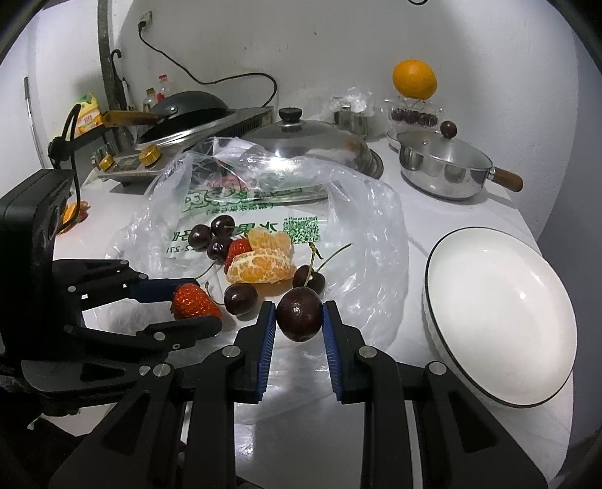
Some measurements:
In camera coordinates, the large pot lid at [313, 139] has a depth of 34.5 centimeters.
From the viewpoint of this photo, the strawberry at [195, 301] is 15.1 centimeters away.
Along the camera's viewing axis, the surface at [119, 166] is 37.6 centimeters out.
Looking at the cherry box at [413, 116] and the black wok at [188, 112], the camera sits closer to the cherry box.
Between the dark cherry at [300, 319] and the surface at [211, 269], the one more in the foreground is the dark cherry at [300, 319].
